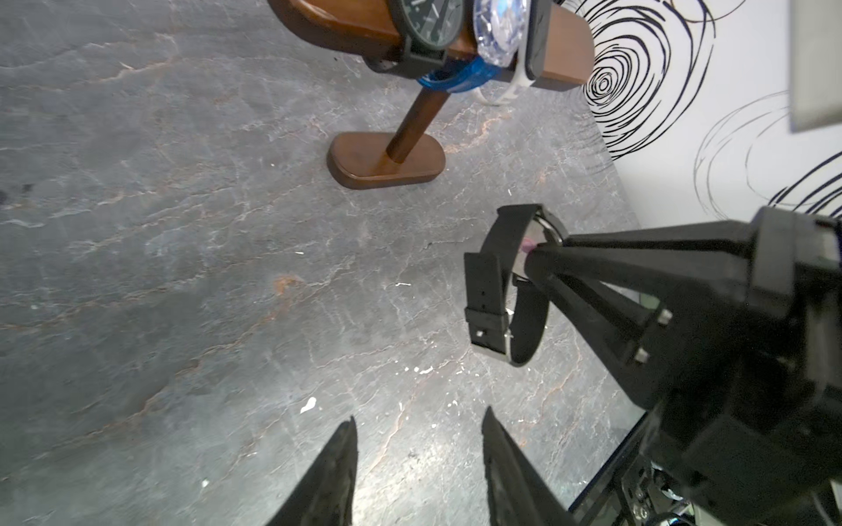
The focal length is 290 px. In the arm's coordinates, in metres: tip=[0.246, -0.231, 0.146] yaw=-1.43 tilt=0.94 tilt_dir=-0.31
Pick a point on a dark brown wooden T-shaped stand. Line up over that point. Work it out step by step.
Dark brown wooden T-shaped stand: at (372, 159)
Where the gripper would land: (317, 403)
Error right in the image ≈ 0.023 m
Error up in the image ≈ 0.191 m
Image right, in the arm's axes = (cos(yaw), sin(yaw)) = (cos(-1.43), sin(-1.43)) = (0.140, -0.990)
Image up, in the arm's axes = (-sin(yaw), cos(yaw)) = (0.990, 0.140)
Move = error right · image right + error up · image up = 0.023 · (0.140, -0.990) + 0.191 · (0.990, 0.140) = (0.192, 0.004) m
Goal = tip + move = (0.246, -0.231) + (0.192, 0.004) = (0.438, -0.227) m
Distance to move = √(0.192² + 0.004²) = 0.192 m
Lined up before the move (within 0.02 m)? 0.192 ≥ 0.02, so no
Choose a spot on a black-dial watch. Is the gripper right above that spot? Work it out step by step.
Black-dial watch: at (428, 20)
Where the gripper would land: (317, 403)
Error right in the image ≈ -0.003 m
Error up in the image ≈ 0.163 m
Image right, in the arm's axes = (cos(yaw), sin(yaw)) = (cos(-1.43), sin(-1.43)) = (0.140, -0.990)
Image up, in the arm's axes = (-sin(yaw), cos(yaw)) = (0.990, 0.140)
Move = error right · image right + error up · image up = -0.003 · (0.140, -0.990) + 0.163 · (0.990, 0.140) = (0.161, 0.026) m
Goal = tip + move = (0.246, -0.231) + (0.161, 0.026) = (0.407, -0.205) m
Distance to move = √(0.161² + 0.026²) = 0.163 m
Lined up (within 0.02 m)? 0.163 ≥ 0.02, so no
